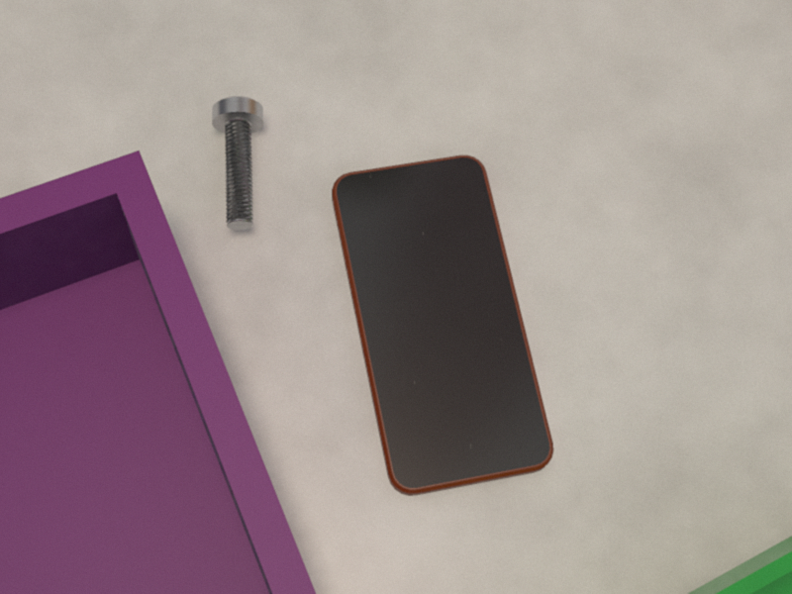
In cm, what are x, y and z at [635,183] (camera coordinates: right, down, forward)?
(10.9, -5.2, 57.1)

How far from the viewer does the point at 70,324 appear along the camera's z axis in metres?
0.53

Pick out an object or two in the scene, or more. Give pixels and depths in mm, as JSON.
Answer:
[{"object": "bolt", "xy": [239, 154], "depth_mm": 542}]

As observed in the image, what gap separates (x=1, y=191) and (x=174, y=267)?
0.423 ft

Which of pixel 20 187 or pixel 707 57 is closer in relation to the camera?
pixel 20 187

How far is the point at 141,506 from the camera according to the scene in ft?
1.65

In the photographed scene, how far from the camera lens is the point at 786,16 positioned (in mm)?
606

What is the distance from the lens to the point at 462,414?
0.52 metres

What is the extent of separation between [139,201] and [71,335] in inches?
3.38

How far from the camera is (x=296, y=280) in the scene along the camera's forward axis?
0.54m

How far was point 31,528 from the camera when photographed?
19.62 inches

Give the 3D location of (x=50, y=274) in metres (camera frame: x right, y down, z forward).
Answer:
(-0.142, -0.009, 0.514)

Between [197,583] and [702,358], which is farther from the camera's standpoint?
[702,358]

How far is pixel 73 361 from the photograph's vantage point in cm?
52.1

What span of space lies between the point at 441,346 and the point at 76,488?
161 millimetres

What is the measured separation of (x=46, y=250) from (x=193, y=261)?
0.235 feet

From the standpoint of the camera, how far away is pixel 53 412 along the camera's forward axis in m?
0.51
